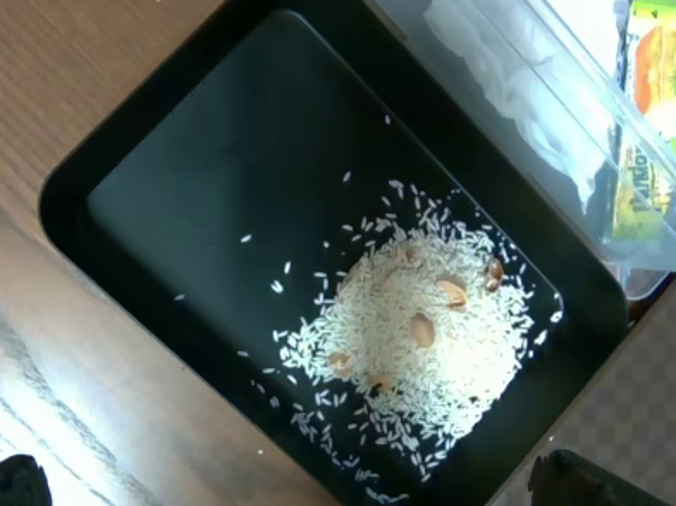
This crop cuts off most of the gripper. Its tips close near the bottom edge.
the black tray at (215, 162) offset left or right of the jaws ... 0.038 meters left
